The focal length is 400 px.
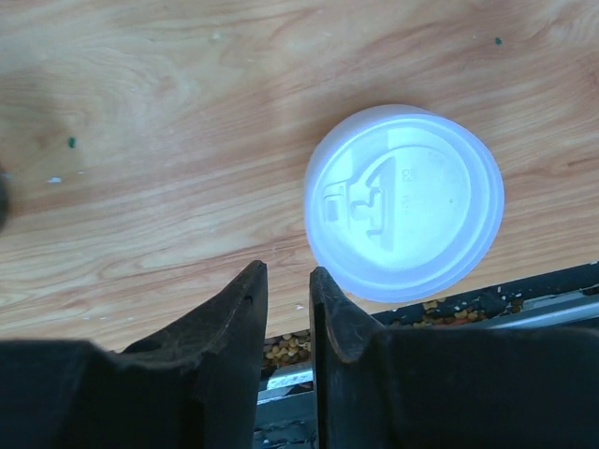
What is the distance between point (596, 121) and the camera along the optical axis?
0.744ft

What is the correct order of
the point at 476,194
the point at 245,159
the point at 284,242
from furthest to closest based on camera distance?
the point at 284,242
the point at 245,159
the point at 476,194

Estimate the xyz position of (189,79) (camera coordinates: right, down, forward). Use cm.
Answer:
(-5.7, -7.6, 20.9)

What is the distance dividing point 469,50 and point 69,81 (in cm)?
21.0

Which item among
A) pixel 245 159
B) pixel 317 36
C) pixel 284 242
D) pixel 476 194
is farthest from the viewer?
pixel 284 242

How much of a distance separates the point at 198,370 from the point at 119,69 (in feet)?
0.630

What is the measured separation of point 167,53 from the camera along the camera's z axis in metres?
0.204

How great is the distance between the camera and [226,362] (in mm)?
83

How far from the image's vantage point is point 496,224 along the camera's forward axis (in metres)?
0.185

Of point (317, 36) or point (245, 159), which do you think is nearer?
point (317, 36)

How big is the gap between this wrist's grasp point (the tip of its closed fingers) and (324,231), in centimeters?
5.2

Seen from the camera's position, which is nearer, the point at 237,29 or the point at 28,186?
the point at 237,29

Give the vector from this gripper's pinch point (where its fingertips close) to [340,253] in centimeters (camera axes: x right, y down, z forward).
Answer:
(2.5, -0.2, 5.1)

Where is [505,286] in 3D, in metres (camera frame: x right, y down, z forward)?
(0.144, 0.043, 0.277)

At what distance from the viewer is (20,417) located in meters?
0.031

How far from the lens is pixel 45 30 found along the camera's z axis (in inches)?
7.78

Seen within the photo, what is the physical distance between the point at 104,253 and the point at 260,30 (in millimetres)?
159

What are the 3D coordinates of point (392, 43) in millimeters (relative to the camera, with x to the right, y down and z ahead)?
(48, -94, 207)

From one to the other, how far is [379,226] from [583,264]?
0.164 meters

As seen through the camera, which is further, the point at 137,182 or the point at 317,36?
the point at 137,182

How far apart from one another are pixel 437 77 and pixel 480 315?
6.92 inches

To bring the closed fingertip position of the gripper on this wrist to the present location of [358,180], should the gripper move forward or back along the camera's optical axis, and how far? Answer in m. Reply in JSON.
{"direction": "forward", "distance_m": 0.038}

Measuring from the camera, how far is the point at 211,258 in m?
0.249

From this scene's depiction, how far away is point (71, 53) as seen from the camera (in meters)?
0.202

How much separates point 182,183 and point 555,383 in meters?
0.220

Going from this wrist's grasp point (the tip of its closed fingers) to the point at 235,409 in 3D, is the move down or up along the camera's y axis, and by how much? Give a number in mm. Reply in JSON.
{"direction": "down", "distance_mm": 26}

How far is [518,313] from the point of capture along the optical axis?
0.290 meters
